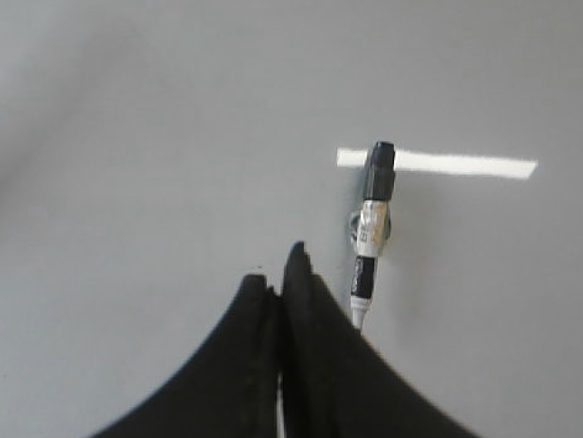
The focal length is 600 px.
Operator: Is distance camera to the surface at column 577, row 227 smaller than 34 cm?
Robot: no
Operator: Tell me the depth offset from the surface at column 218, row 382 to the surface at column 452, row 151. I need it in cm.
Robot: Estimated 35.0 cm.
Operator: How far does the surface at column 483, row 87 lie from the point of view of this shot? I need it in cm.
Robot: 42.9 cm.
